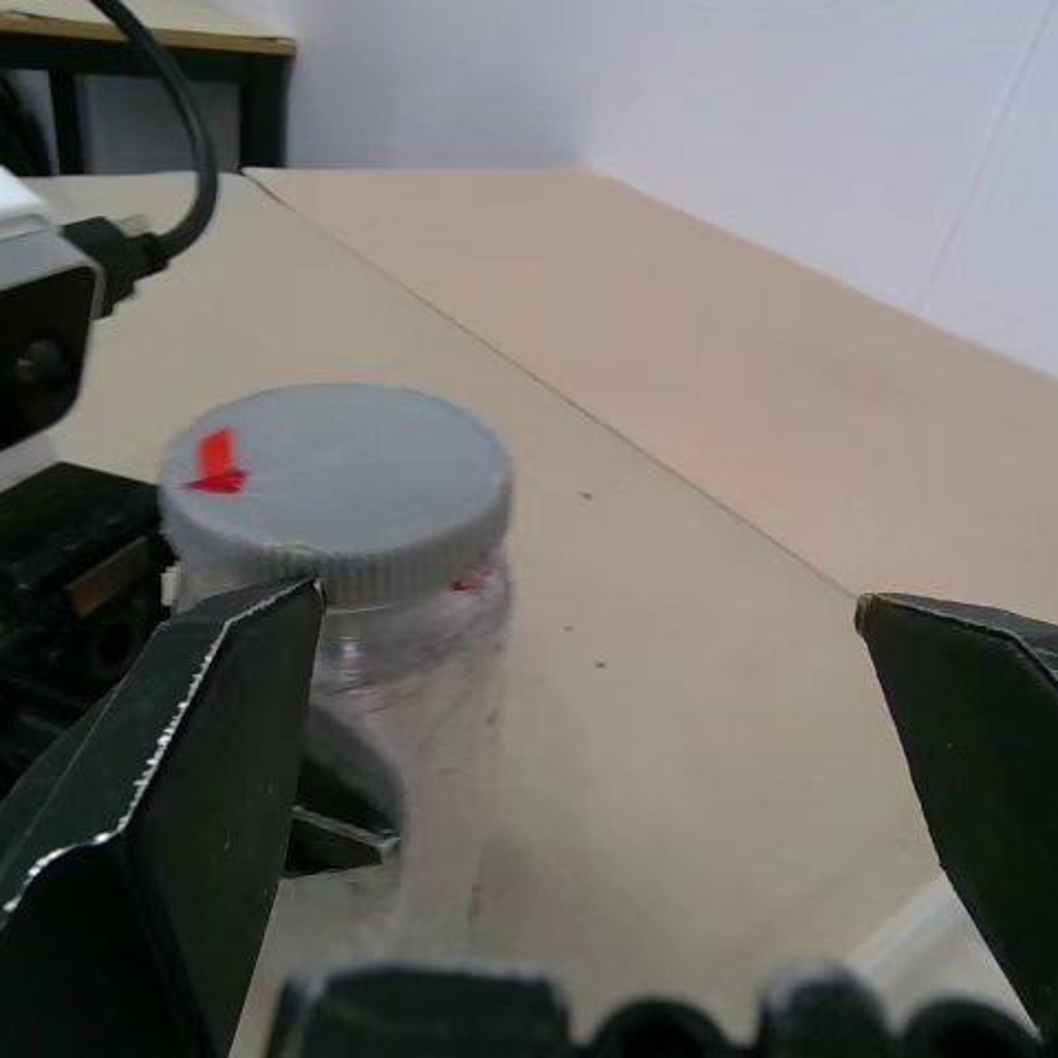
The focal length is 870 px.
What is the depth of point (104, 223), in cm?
17.6
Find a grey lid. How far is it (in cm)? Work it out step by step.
Location: (378, 486)
Opposite edges: (162, 494), (510, 494)
Apparent span = 510 − 162 = 348 px
Physical span ≈ 4.7 cm
Distance from the camera = focal length × physical span ÷ apparent span = 870 × 4.7 ÷ 348 = 11.8 cm
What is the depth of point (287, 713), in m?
0.089
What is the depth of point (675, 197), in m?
0.811
